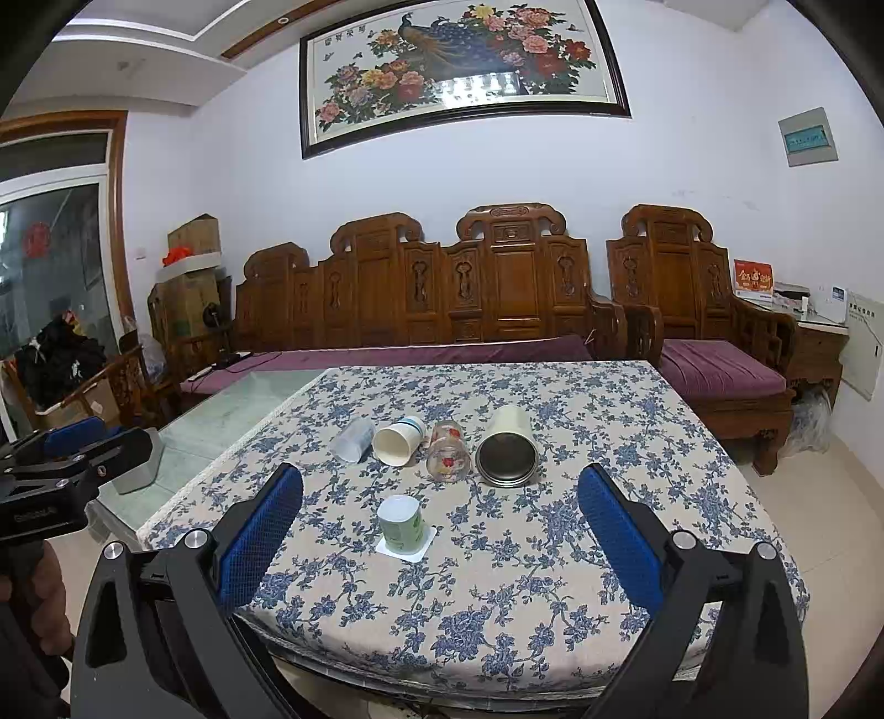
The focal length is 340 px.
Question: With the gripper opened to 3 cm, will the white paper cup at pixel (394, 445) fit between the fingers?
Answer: no

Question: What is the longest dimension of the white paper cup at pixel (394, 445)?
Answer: about 9.6 cm

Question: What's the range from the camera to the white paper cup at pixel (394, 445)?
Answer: about 55.3 cm

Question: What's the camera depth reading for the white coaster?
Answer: about 38.7 cm

